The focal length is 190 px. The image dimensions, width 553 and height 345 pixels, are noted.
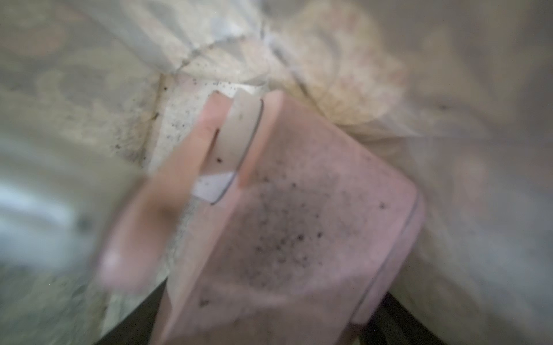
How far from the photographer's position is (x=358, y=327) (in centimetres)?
6.7

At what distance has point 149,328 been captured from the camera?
63 mm

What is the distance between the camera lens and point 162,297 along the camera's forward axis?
2.85 inches

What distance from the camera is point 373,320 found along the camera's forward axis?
6.8cm

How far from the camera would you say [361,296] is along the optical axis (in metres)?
0.065

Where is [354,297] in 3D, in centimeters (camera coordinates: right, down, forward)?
(2.7, 4.0, 6.5)

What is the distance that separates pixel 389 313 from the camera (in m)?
0.067

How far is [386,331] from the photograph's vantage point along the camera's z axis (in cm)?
6.3

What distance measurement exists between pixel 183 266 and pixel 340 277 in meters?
0.053

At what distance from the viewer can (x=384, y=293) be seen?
0.068 m

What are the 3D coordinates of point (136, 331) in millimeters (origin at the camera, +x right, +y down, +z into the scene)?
(-43, 48, 62)

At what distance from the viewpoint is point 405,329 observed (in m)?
0.061

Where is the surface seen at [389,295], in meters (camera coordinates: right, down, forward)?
(0.045, 0.045, 0.074)

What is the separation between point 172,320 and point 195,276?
0.046 ft
